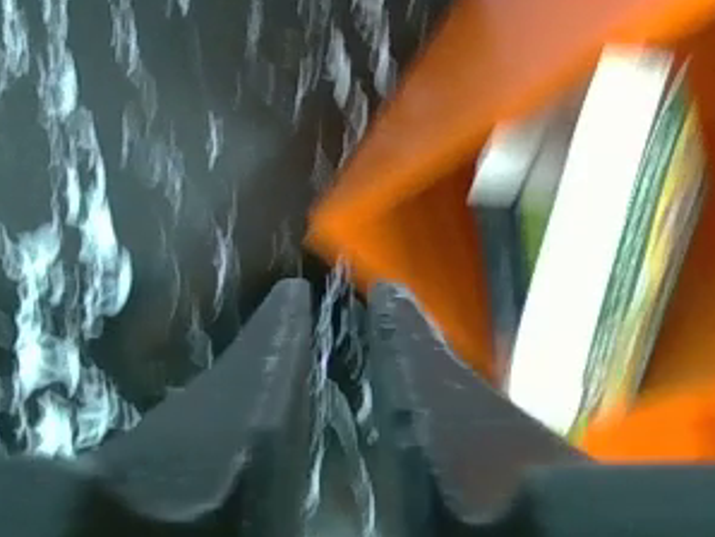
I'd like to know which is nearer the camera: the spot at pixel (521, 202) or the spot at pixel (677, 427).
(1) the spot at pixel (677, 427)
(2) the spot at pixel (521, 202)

2

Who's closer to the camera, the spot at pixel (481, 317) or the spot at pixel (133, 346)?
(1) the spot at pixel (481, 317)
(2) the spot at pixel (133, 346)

2

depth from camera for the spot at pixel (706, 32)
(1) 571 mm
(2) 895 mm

1

